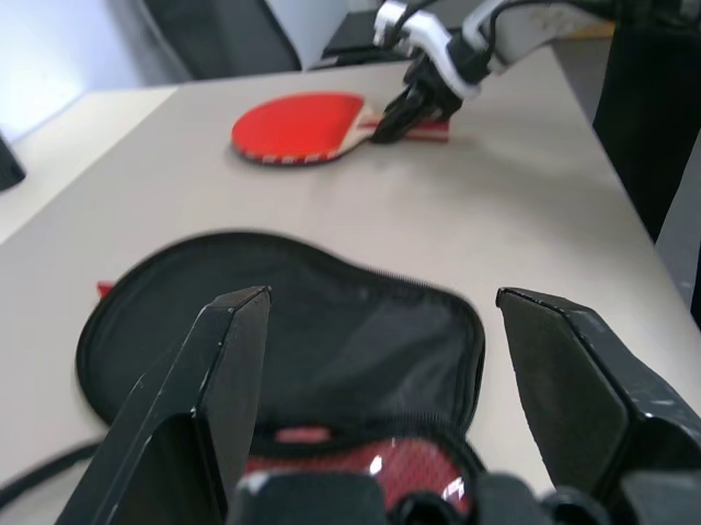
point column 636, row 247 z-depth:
11.9 inches
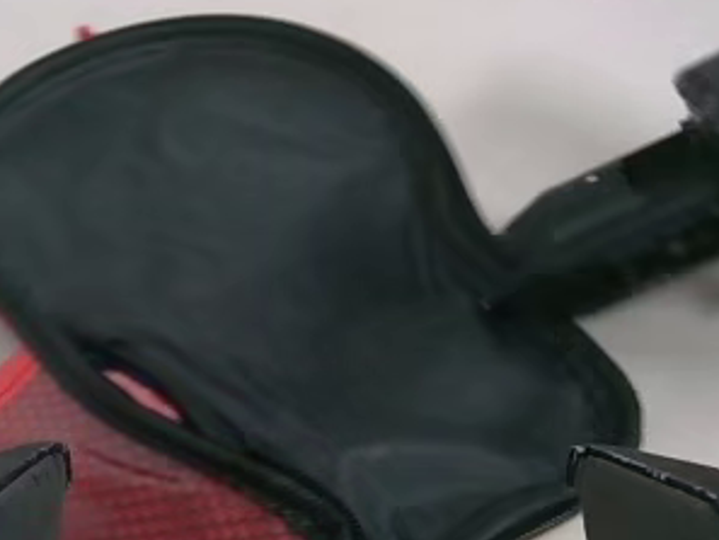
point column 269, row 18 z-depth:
17.0 inches
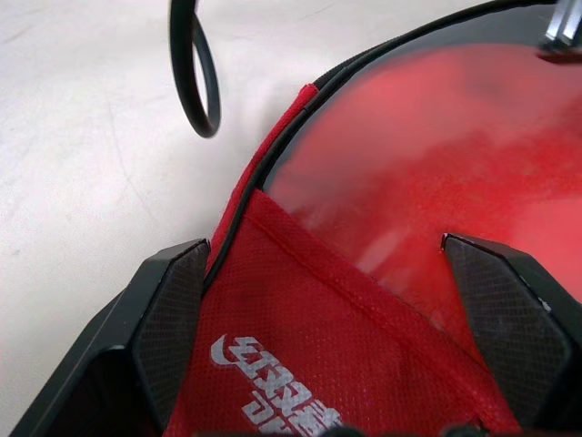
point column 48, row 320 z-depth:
4.4 inches
